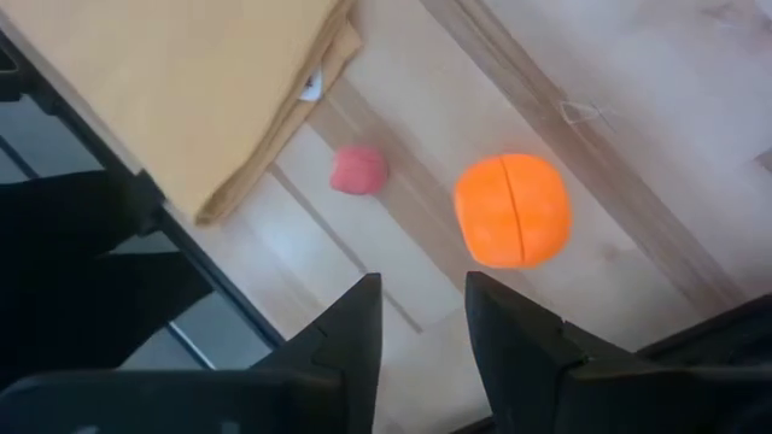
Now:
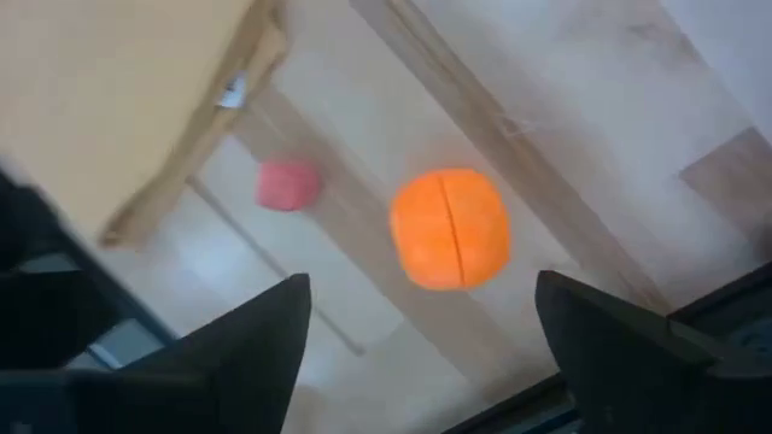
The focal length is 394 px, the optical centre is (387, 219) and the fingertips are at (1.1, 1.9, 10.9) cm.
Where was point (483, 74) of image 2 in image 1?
[547, 64]
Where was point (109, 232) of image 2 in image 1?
[203, 212]
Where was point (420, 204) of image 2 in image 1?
[483, 186]
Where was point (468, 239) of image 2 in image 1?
[529, 220]
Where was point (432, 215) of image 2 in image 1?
[495, 197]
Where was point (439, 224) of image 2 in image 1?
[502, 206]
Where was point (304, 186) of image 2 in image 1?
[374, 172]
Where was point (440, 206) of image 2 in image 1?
[503, 189]
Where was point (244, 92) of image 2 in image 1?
[321, 87]
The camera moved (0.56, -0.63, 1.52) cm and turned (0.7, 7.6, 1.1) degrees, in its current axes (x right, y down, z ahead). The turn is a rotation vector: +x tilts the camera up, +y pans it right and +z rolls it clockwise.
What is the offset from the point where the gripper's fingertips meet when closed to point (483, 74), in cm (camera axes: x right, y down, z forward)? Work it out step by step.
In image 1: (547, 64)
Lens distortion: small
Corrected for the turn = (547, 64) rotated by (-0.7, -7.6, -1.1) degrees = (486, 74)
Shift in x = 486 − 483 = 3 px, too small to triangulate
Estimated depth ≈ 17.2 cm
Right of the camera = (x − centre x) × depth / focal length = (483 − 387) × 17.2 / 394 = 4.2 cm
Down from the camera = (y − centre y) × depth / focal length = (74 − 219) × 17.2 / 394 = -6.3 cm
From the fingertips = (right, down, depth) − fingertips = (4.2, -6.3, 17.2) − (1.1, 1.9, 10.9) = (3.1, -8.2, 6.3) cm
Is that point where the fingertips would close? no
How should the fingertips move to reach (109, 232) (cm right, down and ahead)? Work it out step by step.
In image 1: (203, 212)
Lens distortion: small, but there's too little parallax to triangulate reliably
Estimated depth ≈ 21.8 cm
Right of the camera ≈ -15.6 cm
Down from the camera ≈ 0.7 cm
From the fingertips = (right, down, depth) − fingertips = (-15.6, 0.7, 21.8) − (1.1, 1.9, 10.9) = (-16.7, -1.2, 10.9) cm
Is that point where the fingertips would close? no
